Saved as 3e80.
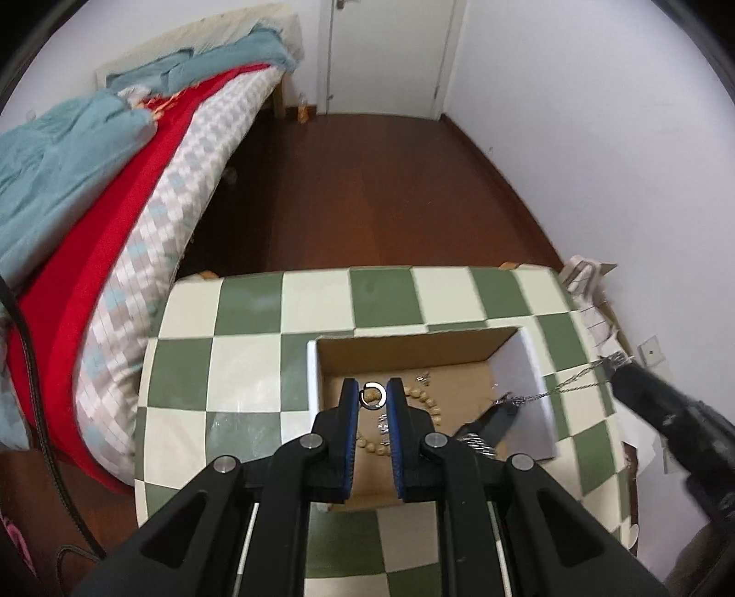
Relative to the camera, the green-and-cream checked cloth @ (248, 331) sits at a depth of 0.277 meters.
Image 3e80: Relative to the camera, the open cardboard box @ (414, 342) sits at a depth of 0.221 meters.
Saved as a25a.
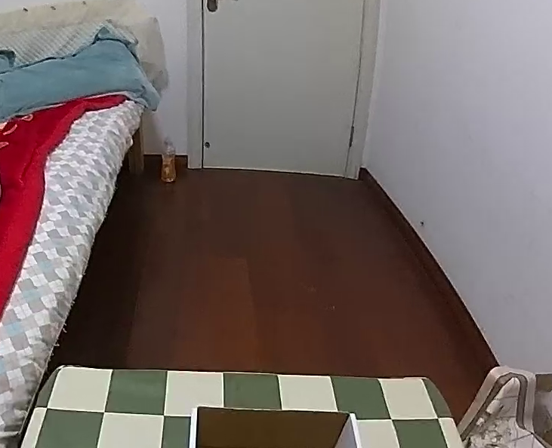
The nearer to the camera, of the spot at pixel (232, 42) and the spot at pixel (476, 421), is the spot at pixel (476, 421).
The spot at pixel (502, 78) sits 1.338 meters from the camera.
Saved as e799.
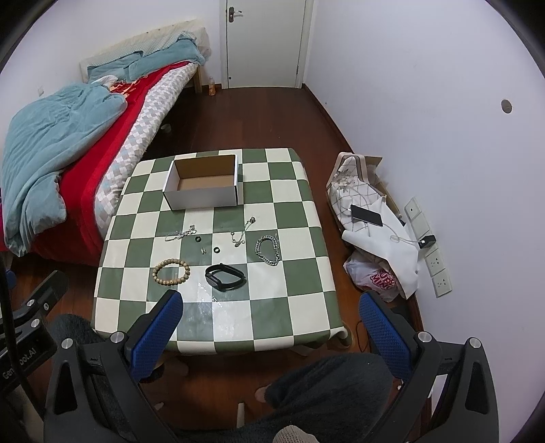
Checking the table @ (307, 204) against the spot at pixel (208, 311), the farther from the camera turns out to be the table @ (307, 204).
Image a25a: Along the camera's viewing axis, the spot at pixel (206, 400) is 0.559 meters out.
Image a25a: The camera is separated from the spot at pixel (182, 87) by 2.289 meters.
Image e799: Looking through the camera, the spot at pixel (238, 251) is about 0.463 meters away.
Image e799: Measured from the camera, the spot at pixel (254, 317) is 0.388 meters away.
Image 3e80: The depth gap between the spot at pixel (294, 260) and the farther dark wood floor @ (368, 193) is 0.243 meters.
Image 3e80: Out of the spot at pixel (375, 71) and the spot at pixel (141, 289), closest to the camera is the spot at pixel (141, 289).
